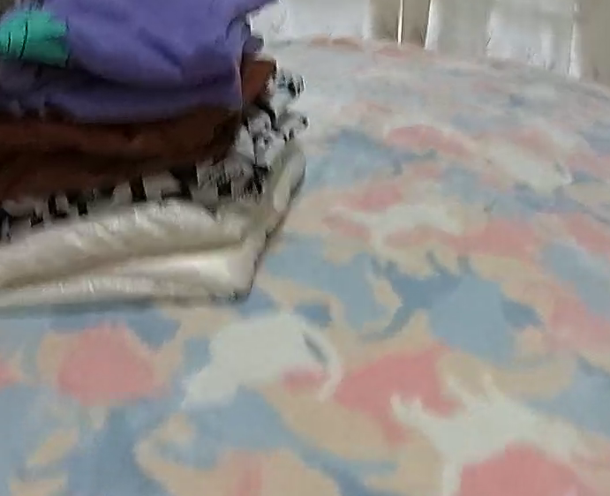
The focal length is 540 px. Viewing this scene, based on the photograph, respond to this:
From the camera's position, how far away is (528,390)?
1.248 feet

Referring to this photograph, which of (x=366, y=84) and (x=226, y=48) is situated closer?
(x=226, y=48)

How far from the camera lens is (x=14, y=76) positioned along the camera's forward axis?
0.374 meters

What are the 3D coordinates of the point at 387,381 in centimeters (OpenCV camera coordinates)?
(6.0, 9.7, 38.6)

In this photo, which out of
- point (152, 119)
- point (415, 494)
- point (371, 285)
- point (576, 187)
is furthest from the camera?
point (576, 187)

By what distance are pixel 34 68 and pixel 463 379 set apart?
41.4 cm

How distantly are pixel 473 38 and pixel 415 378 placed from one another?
1248mm

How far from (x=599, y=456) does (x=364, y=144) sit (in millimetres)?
531

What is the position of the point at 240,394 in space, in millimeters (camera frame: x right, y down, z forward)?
(-46, 102, 373)

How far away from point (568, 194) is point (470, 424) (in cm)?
44.4

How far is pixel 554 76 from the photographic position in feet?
3.942

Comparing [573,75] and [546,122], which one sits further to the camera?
[573,75]

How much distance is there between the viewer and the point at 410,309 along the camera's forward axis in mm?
461

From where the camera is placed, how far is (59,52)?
36.5 centimetres

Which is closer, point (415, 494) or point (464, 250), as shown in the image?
point (415, 494)

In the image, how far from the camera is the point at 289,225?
22.58 inches

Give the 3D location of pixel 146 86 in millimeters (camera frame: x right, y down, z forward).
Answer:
(-118, -127, 390)

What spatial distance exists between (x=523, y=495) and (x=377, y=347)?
0.165m

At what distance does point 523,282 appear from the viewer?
501mm

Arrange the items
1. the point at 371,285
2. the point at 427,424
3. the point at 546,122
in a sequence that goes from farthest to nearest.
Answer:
the point at 546,122, the point at 371,285, the point at 427,424

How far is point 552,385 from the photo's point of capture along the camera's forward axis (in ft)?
1.264

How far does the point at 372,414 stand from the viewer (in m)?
0.358

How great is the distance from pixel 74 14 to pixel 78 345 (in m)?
0.272
